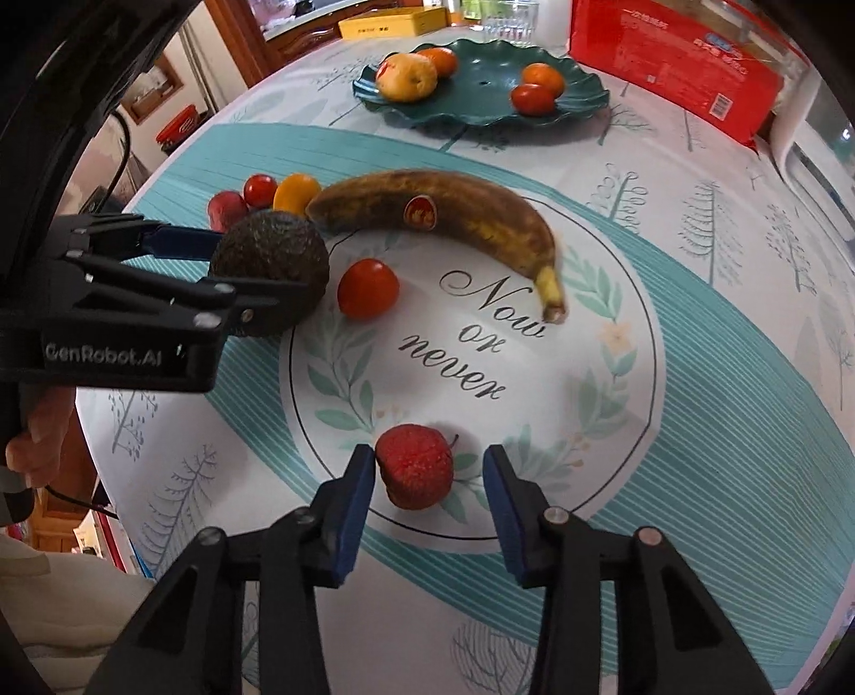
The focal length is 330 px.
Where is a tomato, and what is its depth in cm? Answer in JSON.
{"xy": [369, 285], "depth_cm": 14.6}
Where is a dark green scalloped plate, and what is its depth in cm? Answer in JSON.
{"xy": [473, 97], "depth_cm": 21.7}
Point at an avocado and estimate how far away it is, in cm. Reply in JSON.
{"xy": [271, 245], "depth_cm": 11.9}
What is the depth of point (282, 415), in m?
0.154
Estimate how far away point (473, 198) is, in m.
0.142
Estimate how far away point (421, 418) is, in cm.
14.6
